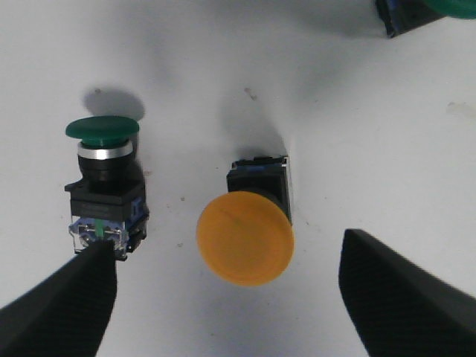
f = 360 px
Query: Is the yellow button's width bigger than 2 centimeters? (yes/no)
Result: yes
